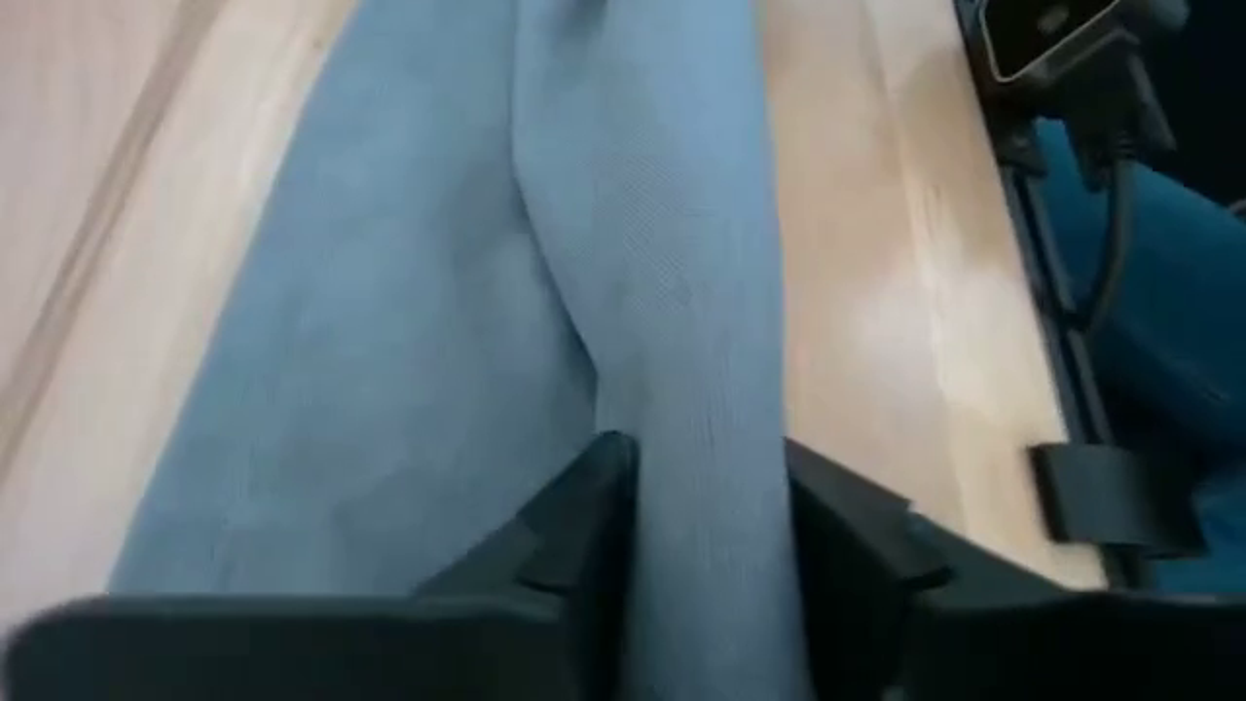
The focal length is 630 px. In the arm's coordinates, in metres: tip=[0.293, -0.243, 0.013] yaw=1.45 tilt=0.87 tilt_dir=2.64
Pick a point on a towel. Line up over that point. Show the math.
Towel: pixel (653, 332)
Where the gripper would land: (686, 467)
Error right in the image ≈ -0.011 m
Error up in the image ≈ 0.019 m
Image right, in the arm's axes = (cos(yaw), sin(yaw)) = (cos(1.45), sin(1.45)) = (0.121, 0.993)
Image up, in the arm's axes = (-sin(yaw), cos(yaw)) = (-0.993, 0.121)
Move = error right × image right + error up × image up = -0.011 × (0.121, 0.993) + 0.019 × (-0.993, 0.121) = (-0.020, -0.009) m
Goal = tip + move = (0.293, -0.243) + (-0.020, -0.009) = (0.273, -0.252) m
Length of the move = √((-0.020)² + (-0.009)²) = 0.022 m
Lined up before the move (within 0.02 m)? 0.022 ≥ 0.02, so no
